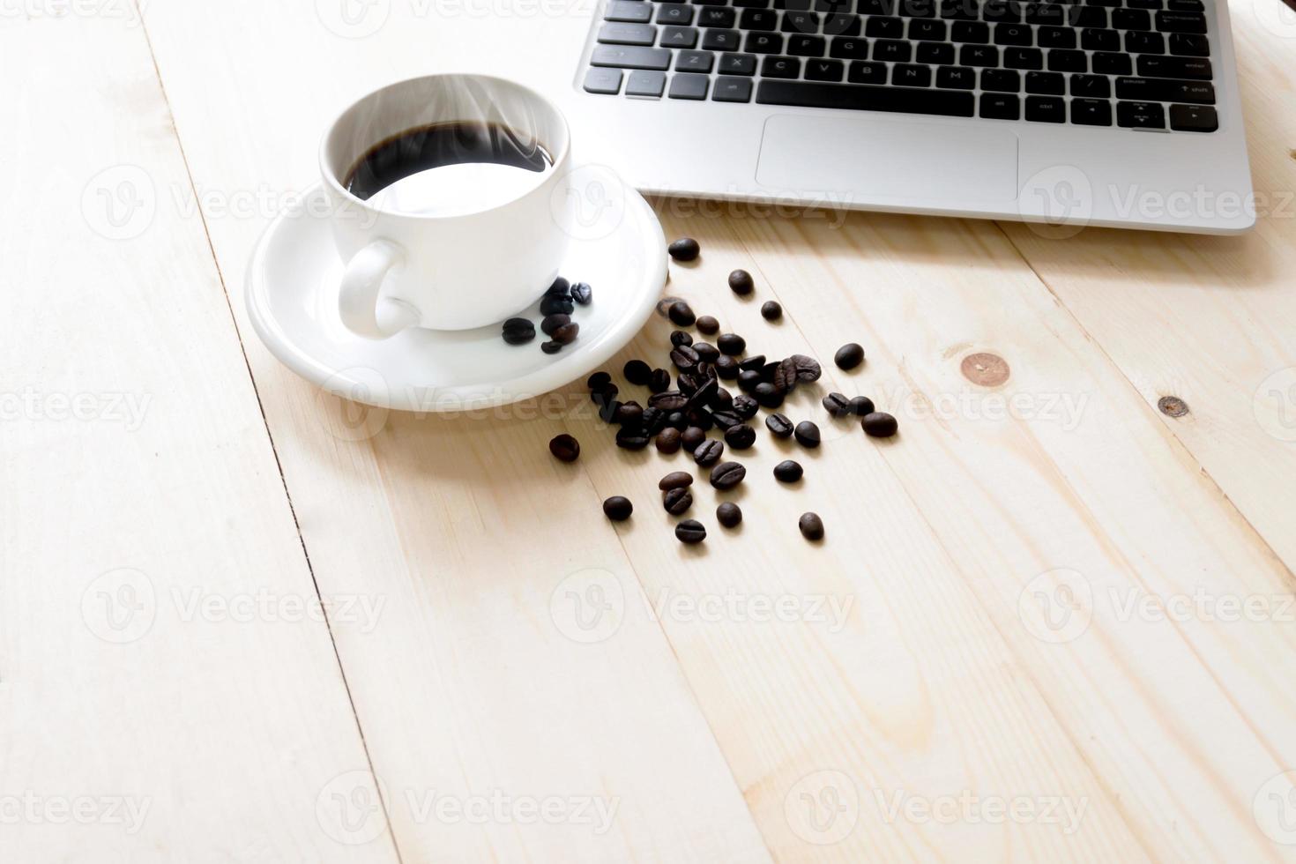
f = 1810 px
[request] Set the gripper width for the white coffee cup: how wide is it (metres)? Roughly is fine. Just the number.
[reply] 0.09
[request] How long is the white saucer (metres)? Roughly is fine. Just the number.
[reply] 0.15
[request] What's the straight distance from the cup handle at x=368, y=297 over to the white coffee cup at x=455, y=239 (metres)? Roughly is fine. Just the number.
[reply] 0.04
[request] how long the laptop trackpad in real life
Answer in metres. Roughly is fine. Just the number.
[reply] 0.10
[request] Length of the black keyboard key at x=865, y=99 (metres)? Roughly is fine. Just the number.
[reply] 0.09
